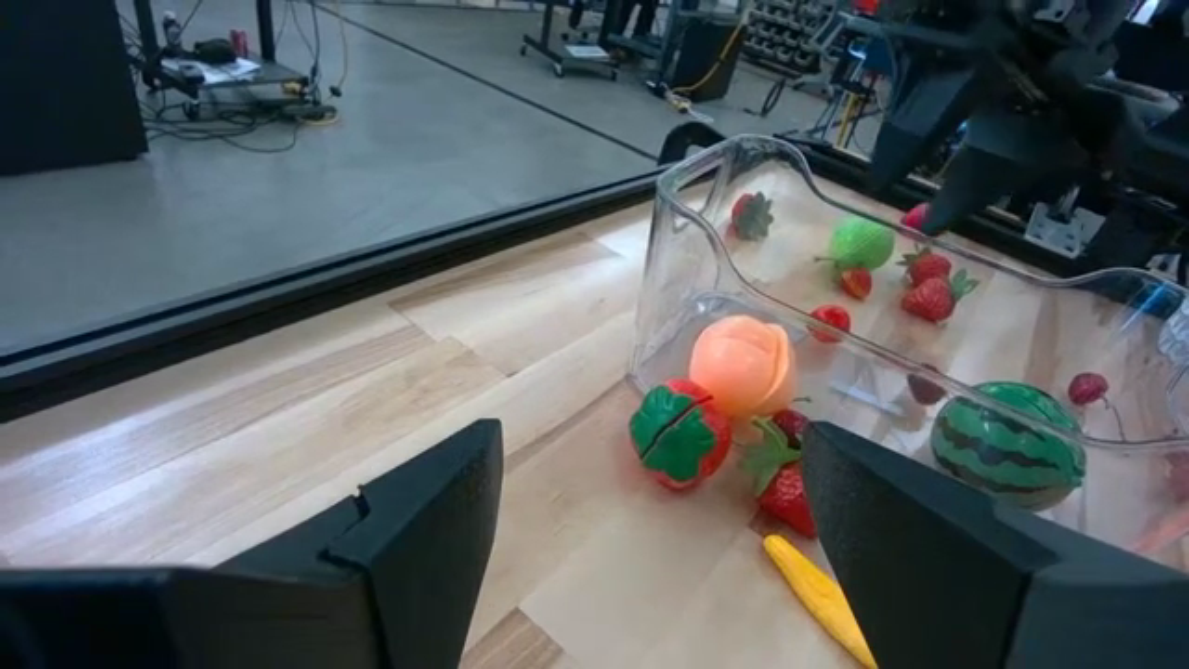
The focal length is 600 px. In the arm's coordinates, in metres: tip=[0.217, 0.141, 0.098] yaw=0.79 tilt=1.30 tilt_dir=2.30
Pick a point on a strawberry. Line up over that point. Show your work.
Strawberry: at (788, 493)
Where the gripper would land: below the picture
Error right in the picture ~ 0.102 m
Error up in the picture ~ 0.103 m
Picture right, in the arm's axes = (cos(yaw), sin(yaw)) = (cos(0.79), sin(0.79)) = (0.704, 0.710)
Picture up, in the arm's axes = (-sin(yaw), cos(yaw)) = (-0.710, 0.704)
Move = error right * picture right + error up * picture up = 0.102 * (0.704, 0.710) + 0.103 * (-0.710, 0.704) = (-0.001, 0.145) m
Target = tip + move = (0.217, 0.141) + (-0.001, 0.145) = (0.216, 0.286) m
Distance to move = sqrt((-0.001)**2 + 0.145**2) = 0.145 m
Lined up before the move (within 0.02 m)? 0.145 >= 0.02, so no
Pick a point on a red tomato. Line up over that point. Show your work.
Red tomato: at (677, 433)
Where the gripper would land: below the picture
Error right in the picture ~ 0.044 m
Error up in the picture ~ 0.112 m
Picture right, in the arm's axes = (cos(yaw), sin(yaw)) = (cos(0.79), sin(0.79)) = (0.704, 0.710)
Picture up, in the arm's axes = (-sin(yaw), cos(yaw)) = (-0.710, 0.704)
Move = error right * picture right + error up * picture up = 0.044 * (0.704, 0.710) + 0.112 * (-0.710, 0.704) = (-0.049, 0.110) m
Target = tip + move = (0.217, 0.141) + (-0.049, 0.110) = (0.168, 0.251) m
Distance to move = sqrt((-0.049)**2 + 0.110**2) = 0.120 m
Lined up before the move (within 0.02 m)? 0.120 >= 0.02, so no
